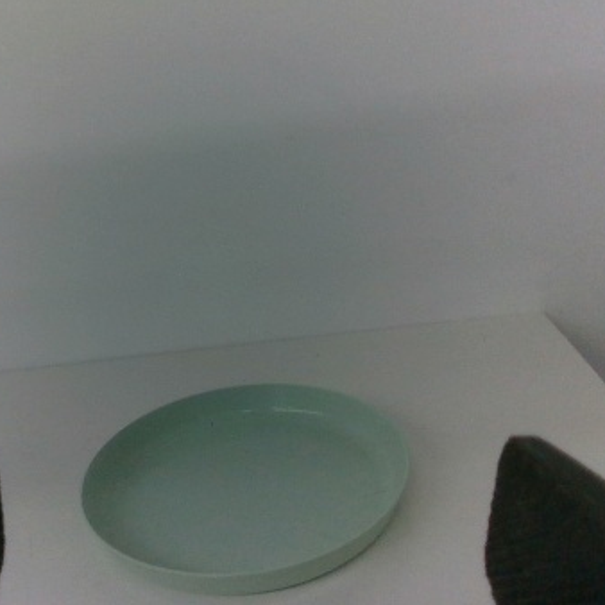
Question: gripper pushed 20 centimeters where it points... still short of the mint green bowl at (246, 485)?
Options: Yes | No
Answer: Yes

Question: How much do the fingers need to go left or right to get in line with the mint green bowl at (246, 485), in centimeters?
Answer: 2.0 centimeters right

